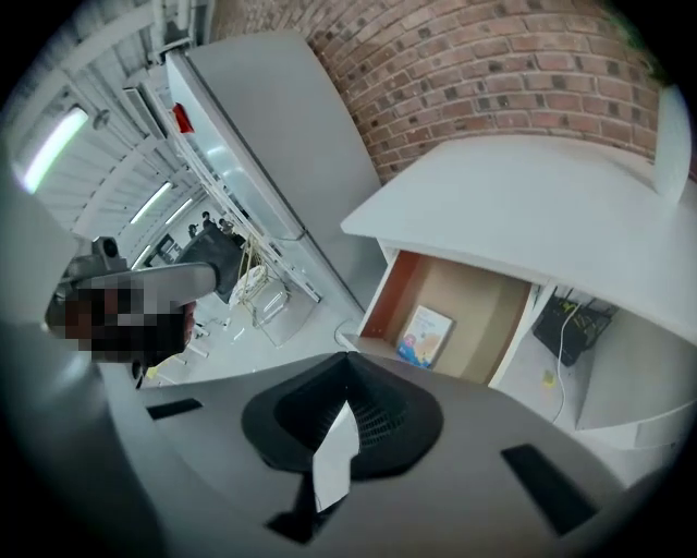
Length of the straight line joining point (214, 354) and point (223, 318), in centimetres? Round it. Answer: approx. 57 centimetres
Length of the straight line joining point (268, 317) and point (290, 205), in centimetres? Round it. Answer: approx. 144 centimetres
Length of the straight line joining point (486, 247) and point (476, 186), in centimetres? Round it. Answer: approx. 15 centimetres
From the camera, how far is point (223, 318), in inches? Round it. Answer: approx. 81 inches
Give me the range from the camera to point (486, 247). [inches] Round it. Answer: approx. 5 inches
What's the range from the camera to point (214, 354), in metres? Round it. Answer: approx. 1.66 metres
